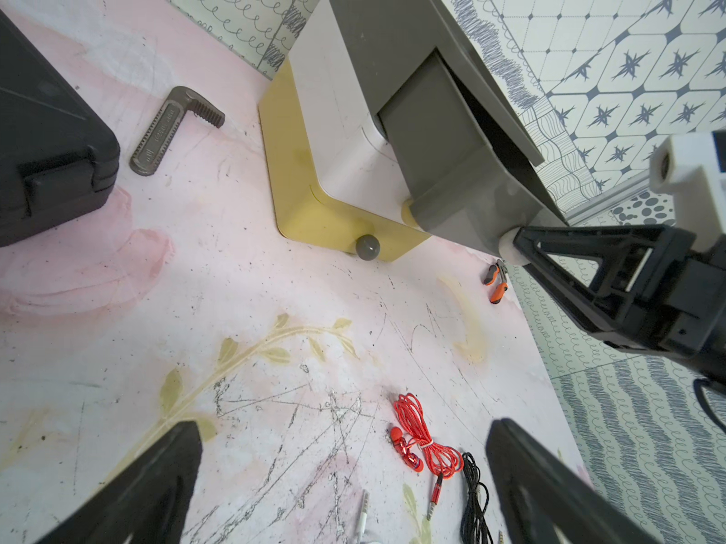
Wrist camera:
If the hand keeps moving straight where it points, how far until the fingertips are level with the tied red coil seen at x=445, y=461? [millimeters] 149 mm in the pointing direction.
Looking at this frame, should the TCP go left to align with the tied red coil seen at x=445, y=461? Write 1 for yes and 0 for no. 0
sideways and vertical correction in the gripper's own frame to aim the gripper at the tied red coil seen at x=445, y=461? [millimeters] You'd move 113 mm right and 250 mm down.
